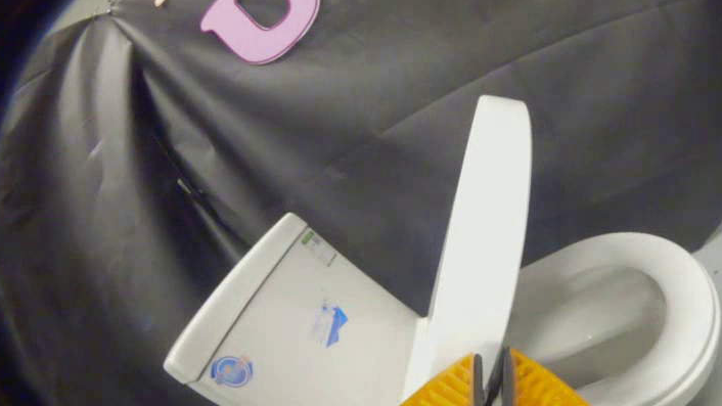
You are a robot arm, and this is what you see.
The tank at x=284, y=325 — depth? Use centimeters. Approx. 37.9 cm.
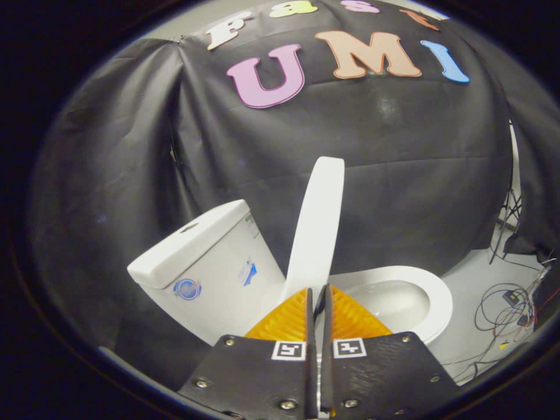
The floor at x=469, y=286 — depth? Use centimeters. Approx. 50.2 cm.
